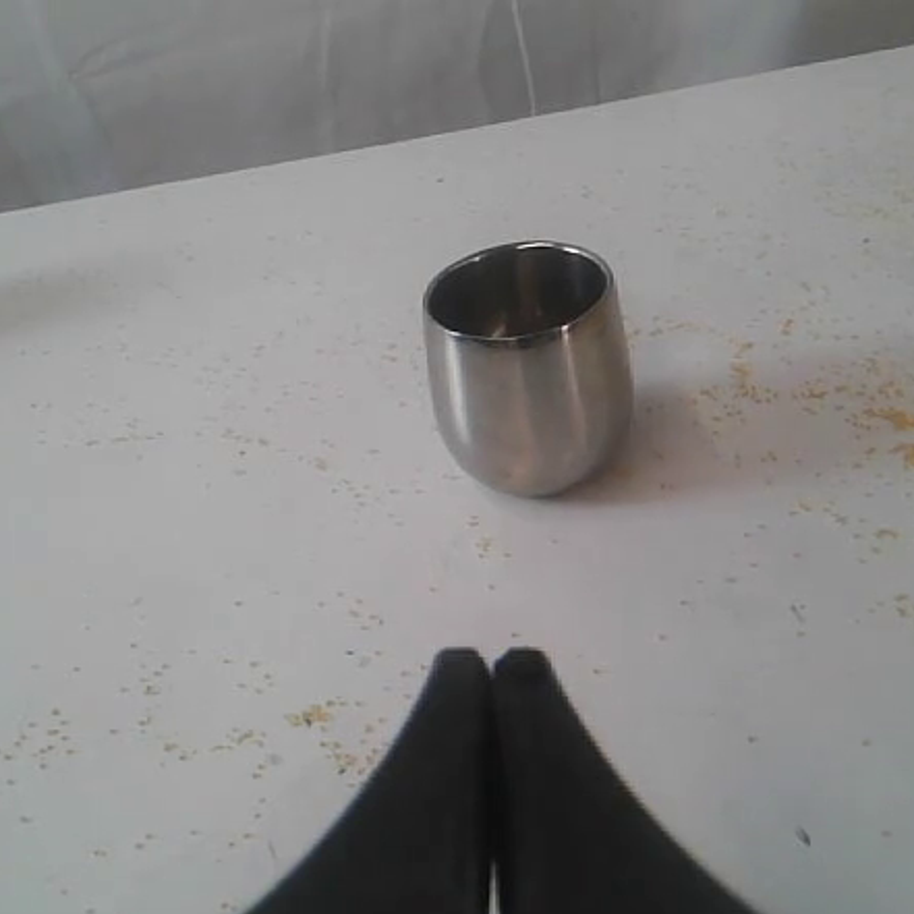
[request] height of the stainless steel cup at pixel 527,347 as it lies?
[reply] It stands 7.3 cm high.
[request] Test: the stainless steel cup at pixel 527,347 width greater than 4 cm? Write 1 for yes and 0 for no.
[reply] 1
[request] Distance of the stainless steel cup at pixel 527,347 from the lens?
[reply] It's roughly 32.5 cm from the lens.
